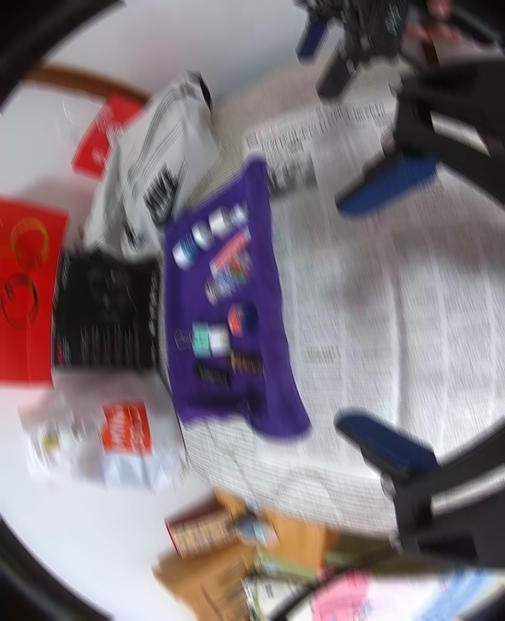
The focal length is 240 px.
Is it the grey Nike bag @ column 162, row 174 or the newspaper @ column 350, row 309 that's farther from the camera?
grey Nike bag
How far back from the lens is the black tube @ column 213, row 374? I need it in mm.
341
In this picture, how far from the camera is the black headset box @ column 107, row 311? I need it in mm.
372
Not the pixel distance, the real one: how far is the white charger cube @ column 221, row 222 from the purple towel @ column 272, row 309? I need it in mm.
163
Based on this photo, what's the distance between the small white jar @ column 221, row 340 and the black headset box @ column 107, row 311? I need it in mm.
248
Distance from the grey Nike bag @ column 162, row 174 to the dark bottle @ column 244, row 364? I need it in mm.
369
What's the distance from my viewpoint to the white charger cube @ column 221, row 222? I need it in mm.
336
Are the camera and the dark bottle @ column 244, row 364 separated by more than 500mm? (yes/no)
no
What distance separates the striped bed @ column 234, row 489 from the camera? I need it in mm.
324
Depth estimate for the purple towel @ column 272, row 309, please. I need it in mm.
283
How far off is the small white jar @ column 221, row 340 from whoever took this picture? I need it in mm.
319
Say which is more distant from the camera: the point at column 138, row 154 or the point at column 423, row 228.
point at column 138, row 154
